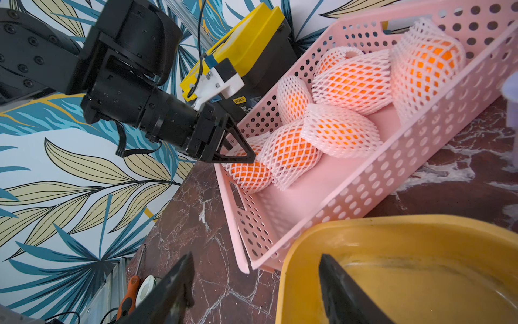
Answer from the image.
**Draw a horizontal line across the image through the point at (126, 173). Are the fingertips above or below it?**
below

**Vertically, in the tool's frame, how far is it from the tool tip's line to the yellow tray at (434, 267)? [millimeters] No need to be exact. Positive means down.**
56

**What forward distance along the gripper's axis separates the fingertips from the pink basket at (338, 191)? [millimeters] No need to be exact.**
69

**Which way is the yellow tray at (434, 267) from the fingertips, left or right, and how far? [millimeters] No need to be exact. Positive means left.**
-151

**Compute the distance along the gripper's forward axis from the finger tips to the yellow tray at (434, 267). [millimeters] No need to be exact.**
38

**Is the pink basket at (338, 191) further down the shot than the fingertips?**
no

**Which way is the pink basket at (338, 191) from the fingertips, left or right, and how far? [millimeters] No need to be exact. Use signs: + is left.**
-73

